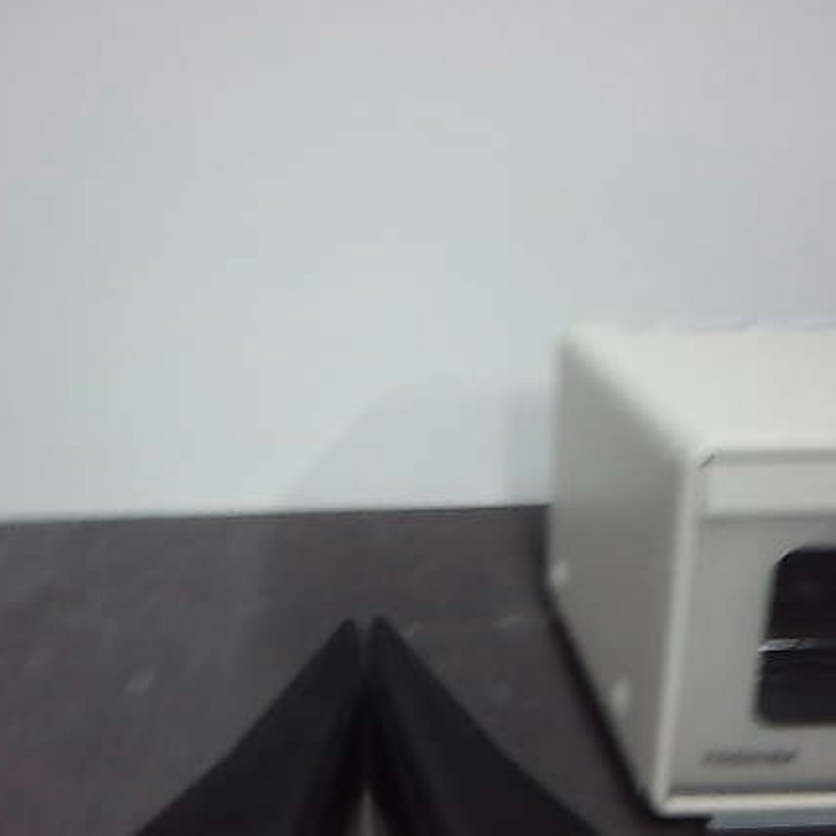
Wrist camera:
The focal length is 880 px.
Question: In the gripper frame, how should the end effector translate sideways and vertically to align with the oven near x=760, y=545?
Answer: It's 15.5 cm to the right and 9.5 cm down in the gripper's frame.

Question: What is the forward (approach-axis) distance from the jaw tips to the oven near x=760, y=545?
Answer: The oven near x=760, y=545: 21.0 cm.

